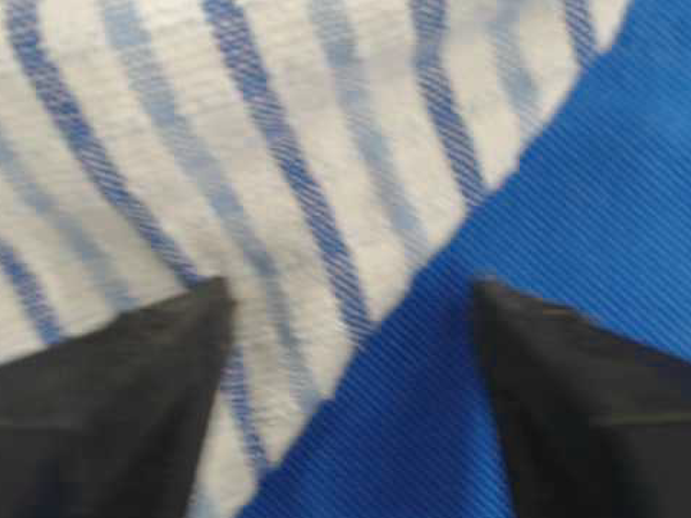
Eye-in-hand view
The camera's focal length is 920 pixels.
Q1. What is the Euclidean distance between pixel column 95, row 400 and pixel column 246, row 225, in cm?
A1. 5.8cm

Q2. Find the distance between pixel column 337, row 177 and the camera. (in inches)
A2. 6.1in

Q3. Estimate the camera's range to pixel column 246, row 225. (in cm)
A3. 15.5cm

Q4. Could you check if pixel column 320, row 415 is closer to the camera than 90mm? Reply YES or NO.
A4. NO

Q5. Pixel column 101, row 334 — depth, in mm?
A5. 127mm

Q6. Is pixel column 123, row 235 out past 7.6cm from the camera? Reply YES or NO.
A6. YES

